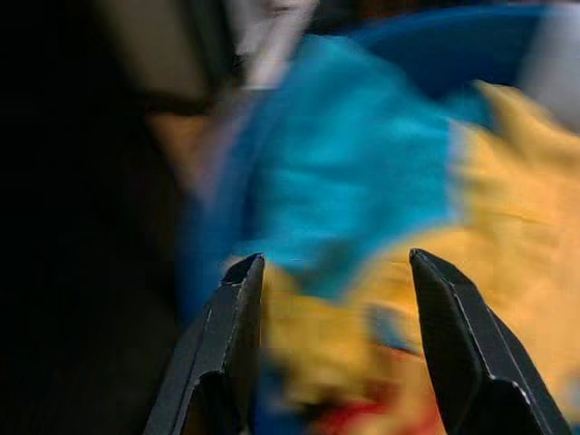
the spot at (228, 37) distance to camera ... 965 mm.
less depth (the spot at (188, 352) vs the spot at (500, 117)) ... The spot at (188, 352).
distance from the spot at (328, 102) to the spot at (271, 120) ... 32 mm.
